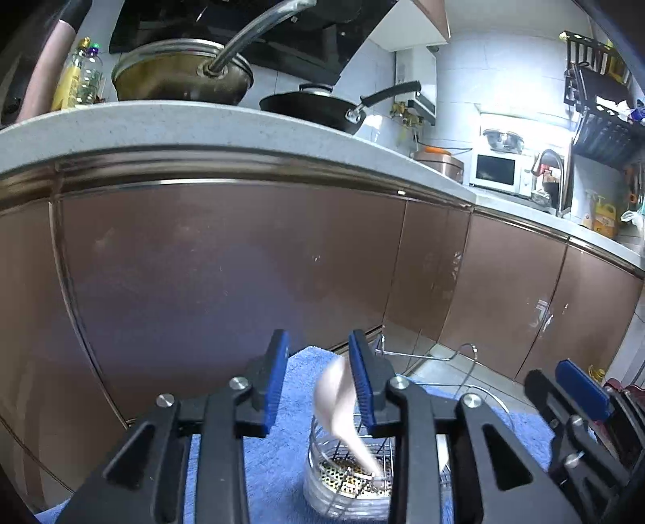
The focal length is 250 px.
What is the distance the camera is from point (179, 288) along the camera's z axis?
23.9cm

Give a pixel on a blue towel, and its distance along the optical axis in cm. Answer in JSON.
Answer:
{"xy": [282, 455], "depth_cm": 21.0}

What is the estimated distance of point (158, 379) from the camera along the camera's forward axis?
0.24 m

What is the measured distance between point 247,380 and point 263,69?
988mm

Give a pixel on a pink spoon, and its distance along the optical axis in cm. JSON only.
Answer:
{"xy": [341, 407], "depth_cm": 12.8}

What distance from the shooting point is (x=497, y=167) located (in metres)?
1.09

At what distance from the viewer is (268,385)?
79mm

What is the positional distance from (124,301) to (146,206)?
0.10 meters

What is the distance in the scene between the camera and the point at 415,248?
572mm

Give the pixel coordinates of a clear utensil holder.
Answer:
(346,475)

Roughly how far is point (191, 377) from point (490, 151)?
170.3cm

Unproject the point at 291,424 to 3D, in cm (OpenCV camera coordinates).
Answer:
(-3.3, 18.3, 25.4)

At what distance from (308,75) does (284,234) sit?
2.766 feet

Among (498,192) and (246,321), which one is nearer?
(246,321)

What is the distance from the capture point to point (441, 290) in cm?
83.9

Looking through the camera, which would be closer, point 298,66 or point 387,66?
point 298,66

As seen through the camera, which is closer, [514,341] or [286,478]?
[286,478]

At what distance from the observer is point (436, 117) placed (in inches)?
51.28

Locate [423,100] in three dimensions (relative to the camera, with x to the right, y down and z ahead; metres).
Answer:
(0.609, -0.995, 1.101)

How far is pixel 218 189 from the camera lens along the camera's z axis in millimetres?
235
